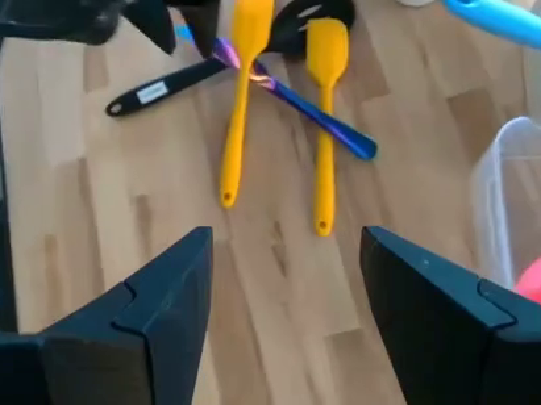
Q: If this photo were rotated a quarter turn anticlockwise, which part would the slim black handle at (158, 90) end up in, bottom or top?
A: bottom
Q: If the right half of the photo were blacked out, could you still see the slim black handle at (158, 90)?
A: yes
Q: With the camera held level facing north, which way from centre lies the blue spoon at (491, 15), west or east?
A: east
Q: With two side-by-side cameras at this spot, which would have the smaller pixel offset between views: the yellow spatula at (328, 44) or the blue spoon at (491, 15)?
A: the yellow spatula
Q: To find the yellow spatula at (328, 44) in the image after spotting the blue spoon at (491, 15), should I look left or right?
A: left
Q: Turn the image a quarter turn counterclockwise. Which of the blue spoon at (491, 15) or the slim black handle at (158, 90) would then be further left?
A: the blue spoon
